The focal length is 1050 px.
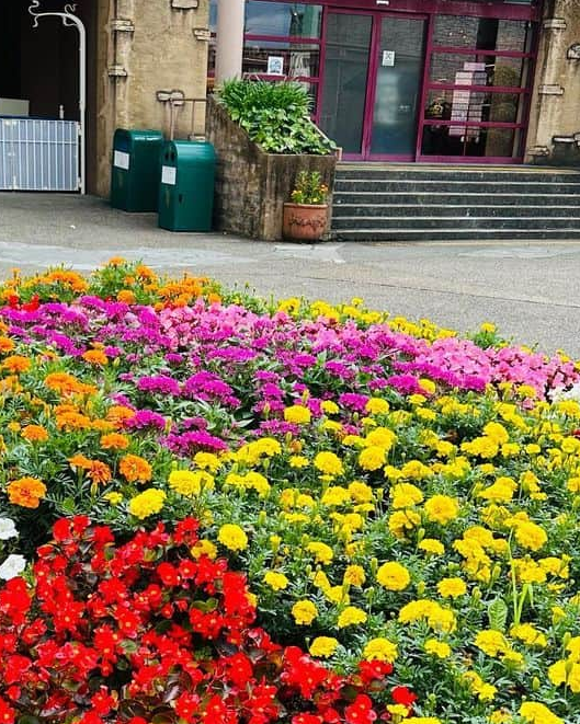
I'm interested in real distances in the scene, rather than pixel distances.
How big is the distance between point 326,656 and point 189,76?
13.6 meters

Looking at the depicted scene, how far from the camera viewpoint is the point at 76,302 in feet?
18.3

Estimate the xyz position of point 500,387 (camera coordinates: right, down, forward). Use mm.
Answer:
(943, 125, 4913)

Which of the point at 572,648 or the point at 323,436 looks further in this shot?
the point at 323,436

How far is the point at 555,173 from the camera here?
54.7 ft

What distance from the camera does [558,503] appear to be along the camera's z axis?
12.0 ft

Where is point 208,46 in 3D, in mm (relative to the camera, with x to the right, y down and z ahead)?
(-1176, -4392, 15387)

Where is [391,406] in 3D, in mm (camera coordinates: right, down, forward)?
(434, 201, 4621)

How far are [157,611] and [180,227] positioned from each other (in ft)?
33.7

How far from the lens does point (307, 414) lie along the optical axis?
3937mm

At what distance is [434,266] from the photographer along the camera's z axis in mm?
11405

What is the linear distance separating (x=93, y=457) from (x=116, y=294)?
8.03ft

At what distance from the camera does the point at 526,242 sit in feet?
46.0

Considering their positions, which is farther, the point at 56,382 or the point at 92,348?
the point at 92,348

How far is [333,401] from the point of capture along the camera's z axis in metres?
4.49

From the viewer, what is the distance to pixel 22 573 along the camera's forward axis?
2992mm

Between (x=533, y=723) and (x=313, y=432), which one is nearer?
(x=533, y=723)

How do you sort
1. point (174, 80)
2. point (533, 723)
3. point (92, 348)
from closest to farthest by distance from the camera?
point (533, 723)
point (92, 348)
point (174, 80)

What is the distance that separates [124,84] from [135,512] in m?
12.6

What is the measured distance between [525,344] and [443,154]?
1124 cm

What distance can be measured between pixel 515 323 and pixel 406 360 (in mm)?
3274

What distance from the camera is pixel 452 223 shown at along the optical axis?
14277 mm

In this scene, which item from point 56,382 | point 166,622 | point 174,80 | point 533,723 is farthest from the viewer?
point 174,80
